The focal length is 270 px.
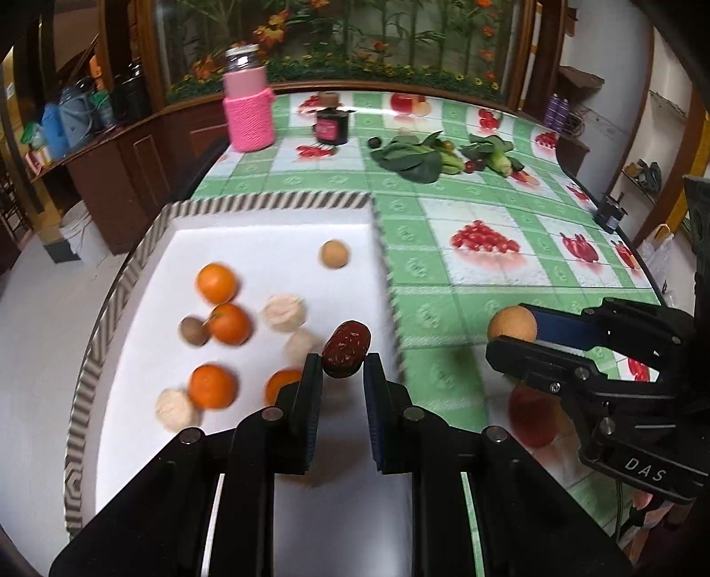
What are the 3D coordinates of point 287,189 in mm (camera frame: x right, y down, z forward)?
(-67, -127, 321)

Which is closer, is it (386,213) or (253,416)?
(253,416)

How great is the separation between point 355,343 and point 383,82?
1.317 meters

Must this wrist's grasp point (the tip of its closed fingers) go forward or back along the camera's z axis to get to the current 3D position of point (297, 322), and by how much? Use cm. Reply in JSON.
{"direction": "forward", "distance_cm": 6.3}

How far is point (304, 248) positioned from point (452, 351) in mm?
157

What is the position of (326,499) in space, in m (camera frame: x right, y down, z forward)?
(-0.009, 0.122, 0.126)

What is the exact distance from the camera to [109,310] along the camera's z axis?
161 millimetres

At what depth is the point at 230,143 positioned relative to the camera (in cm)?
43.0

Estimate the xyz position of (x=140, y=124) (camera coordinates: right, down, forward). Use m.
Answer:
(-0.933, -0.772, 0.823)

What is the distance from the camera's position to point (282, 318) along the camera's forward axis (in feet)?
0.612

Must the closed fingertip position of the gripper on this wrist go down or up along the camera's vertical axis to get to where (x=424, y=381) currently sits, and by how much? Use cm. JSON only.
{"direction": "down", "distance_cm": 2.8}

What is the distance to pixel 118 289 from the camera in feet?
0.568

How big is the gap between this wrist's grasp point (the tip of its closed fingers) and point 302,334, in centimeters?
4.7

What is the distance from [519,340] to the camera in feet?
0.336

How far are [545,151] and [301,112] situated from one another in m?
0.613

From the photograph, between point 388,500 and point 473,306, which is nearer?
point 388,500

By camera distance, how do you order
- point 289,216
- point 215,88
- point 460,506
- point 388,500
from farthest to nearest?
point 215,88, point 289,216, point 388,500, point 460,506

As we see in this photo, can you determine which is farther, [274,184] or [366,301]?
[274,184]

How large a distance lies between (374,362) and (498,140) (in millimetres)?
521

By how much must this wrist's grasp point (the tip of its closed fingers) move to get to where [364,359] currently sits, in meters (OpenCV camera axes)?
(0.010, -0.004, -0.010)

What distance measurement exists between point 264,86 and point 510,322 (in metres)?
0.447

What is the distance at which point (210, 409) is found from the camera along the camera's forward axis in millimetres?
146

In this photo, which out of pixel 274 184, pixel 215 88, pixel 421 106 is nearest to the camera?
pixel 274 184

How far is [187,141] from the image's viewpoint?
3.400 ft

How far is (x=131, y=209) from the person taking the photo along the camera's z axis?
3.575 feet

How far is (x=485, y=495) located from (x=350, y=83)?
131.6cm

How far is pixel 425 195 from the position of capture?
323 mm
